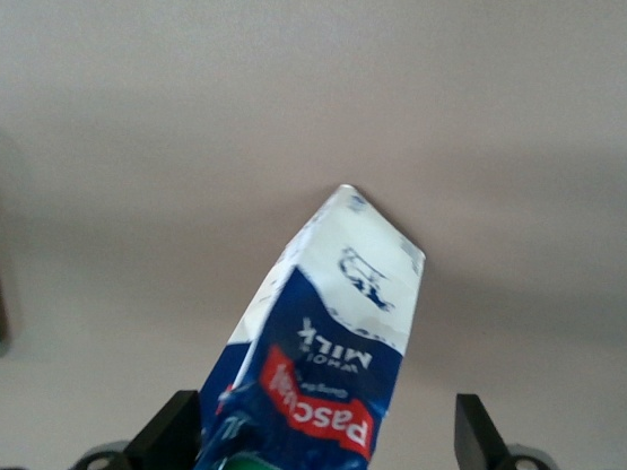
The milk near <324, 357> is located 1.9 centimeters from the end effector's fingertips.
